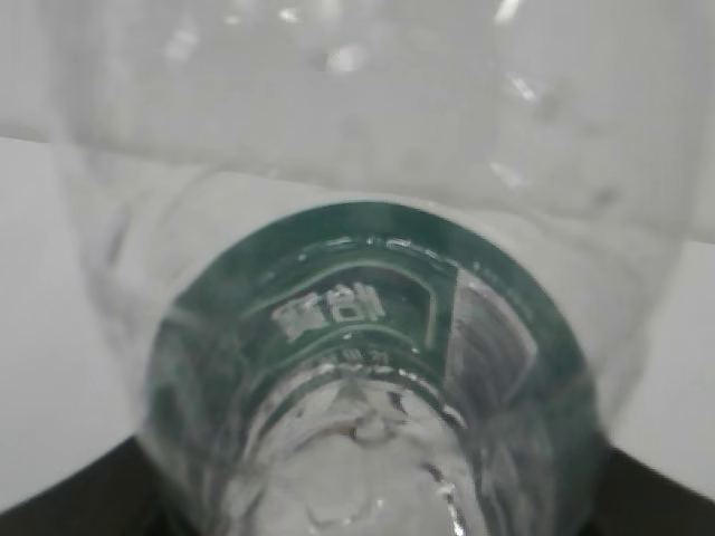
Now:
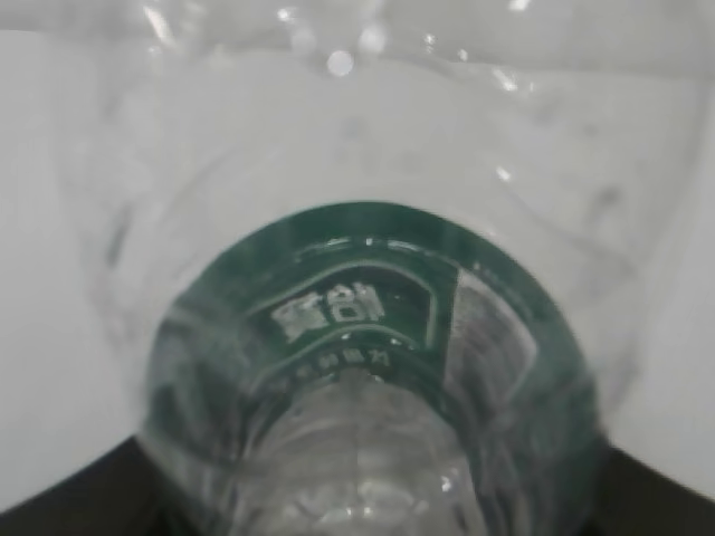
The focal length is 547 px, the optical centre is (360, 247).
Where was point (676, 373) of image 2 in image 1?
out of view
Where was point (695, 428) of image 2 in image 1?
out of view
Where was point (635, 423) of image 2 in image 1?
out of view
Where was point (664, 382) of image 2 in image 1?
out of view
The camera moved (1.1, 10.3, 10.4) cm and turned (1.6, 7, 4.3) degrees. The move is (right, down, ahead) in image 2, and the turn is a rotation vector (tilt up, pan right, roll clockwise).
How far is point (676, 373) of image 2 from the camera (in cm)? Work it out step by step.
In image 1: out of view, so can't triangulate
Depth: about 17.5 cm
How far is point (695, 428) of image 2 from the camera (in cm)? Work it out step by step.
In image 1: out of view, so can't triangulate
Depth: about 16.0 cm
